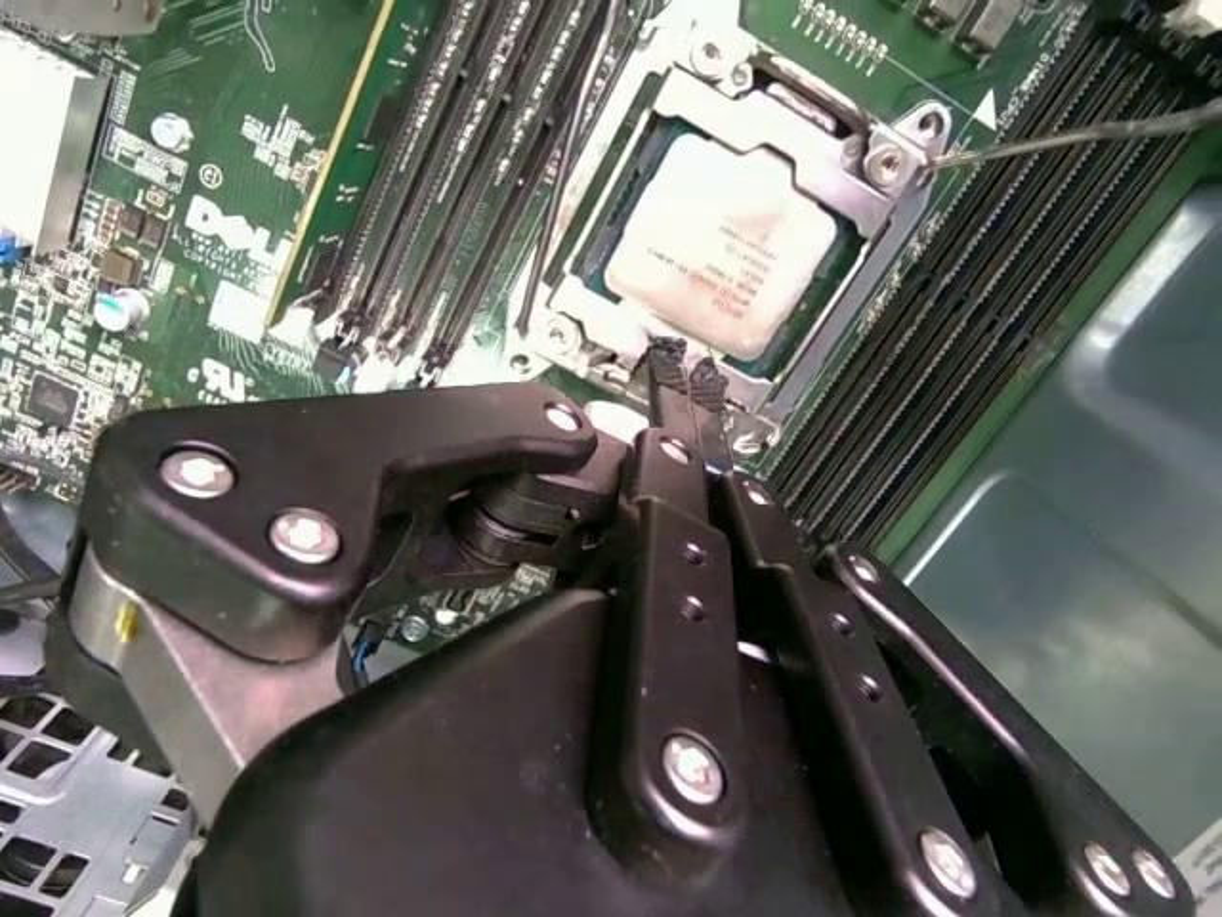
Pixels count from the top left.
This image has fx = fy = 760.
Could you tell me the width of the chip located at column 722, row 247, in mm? 44 millimeters.
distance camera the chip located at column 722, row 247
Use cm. 17.2 centimeters.
